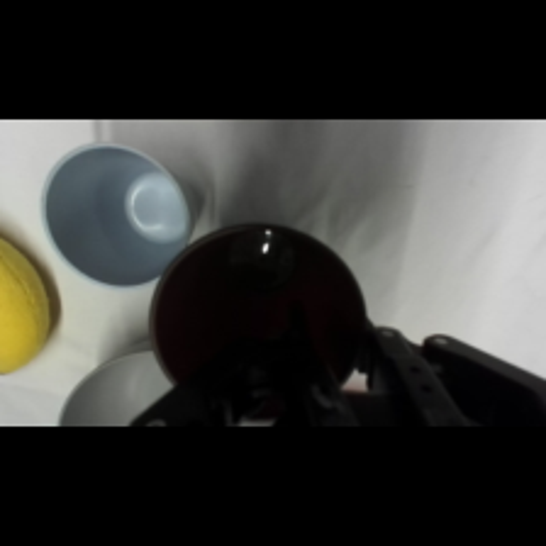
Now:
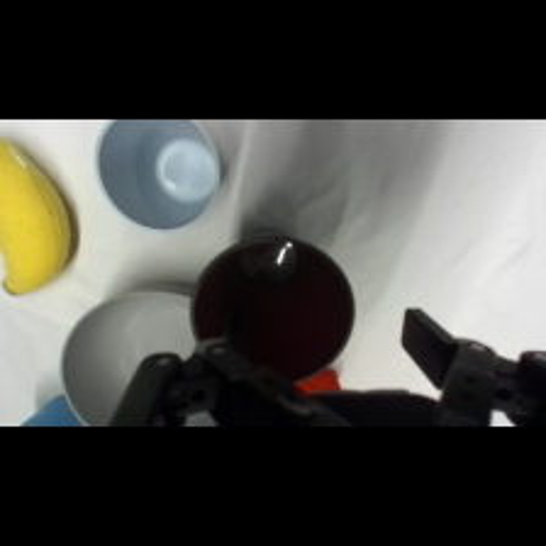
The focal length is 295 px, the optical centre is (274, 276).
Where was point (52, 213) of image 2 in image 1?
[21, 282]
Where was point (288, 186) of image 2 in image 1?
[275, 202]
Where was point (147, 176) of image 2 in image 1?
[117, 223]
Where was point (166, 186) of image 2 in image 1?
[142, 228]
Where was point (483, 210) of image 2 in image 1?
[502, 187]
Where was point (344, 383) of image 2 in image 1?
hidden
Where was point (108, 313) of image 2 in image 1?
[102, 379]
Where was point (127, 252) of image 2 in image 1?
[114, 306]
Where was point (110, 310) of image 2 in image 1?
[104, 376]
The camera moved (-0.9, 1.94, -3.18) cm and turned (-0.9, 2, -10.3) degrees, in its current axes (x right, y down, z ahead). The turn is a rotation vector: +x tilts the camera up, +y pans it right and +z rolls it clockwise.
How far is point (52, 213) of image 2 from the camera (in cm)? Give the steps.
Same point in image 1: (21, 282)
Lens distortion: small
Without the rotation = (21, 282) rotated by (0.9, -2, 10.3) degrees = (6, 230)
Disparity in x = 6 - 52 = -46 px
Pixels from centre = 6 - 274 = -268 px
Depth = (focal length * move right - pixels from centre * move ahead) / disparity = (295 * (-0.9) - (-268) * (-3.18)) / (-46) = (-265.5 - 852.24) / (-46) = -1117.74 / (-46) = 24.3 cm
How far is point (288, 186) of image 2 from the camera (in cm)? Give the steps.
Same point in image 1: (275, 202)
Lens distortion: small
Without the rotation = (275, 202) rotated by (0.9, -2, 10.3) degrees = (278, 198)
Disparity in y = 198 - 186 = 12 px
Pixels from centre = 198 - 276 = -78 px
Depth = (focal length * move down - pixels from centre * move ahead) / disparity = (295 * 1.94 - (-78) * (-3.18)) / 12 = (572.3 - 248.04) / 12 = 324.26 / 12 = 27.0 cm
